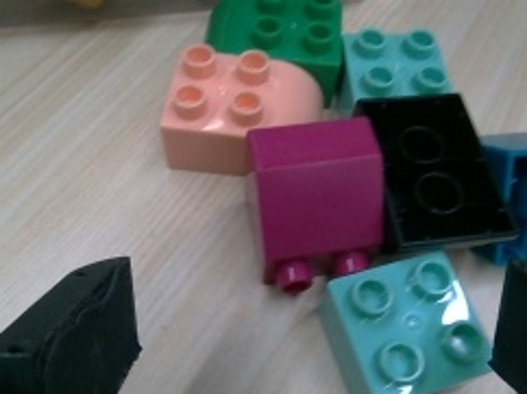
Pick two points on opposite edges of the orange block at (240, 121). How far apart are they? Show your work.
Physical size ~ 3.6 cm
Endpoints: (235, 172), (249, 51)
Apparent size = sqrt((249 - 235)**2 + (172 - 51)**2) = 122 px
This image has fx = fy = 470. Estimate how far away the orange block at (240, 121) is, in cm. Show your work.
Distance = focal length * physical size / apparent size = 470 * 3.6 / 122 = 13.9 cm
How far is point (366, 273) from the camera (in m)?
0.115
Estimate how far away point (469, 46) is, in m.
0.183
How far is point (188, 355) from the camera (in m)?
0.124
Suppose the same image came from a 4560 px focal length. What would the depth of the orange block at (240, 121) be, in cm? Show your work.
Distance = focal length * physical size / apparent size = 4560 * 3.6 / 122 = 134.6 cm
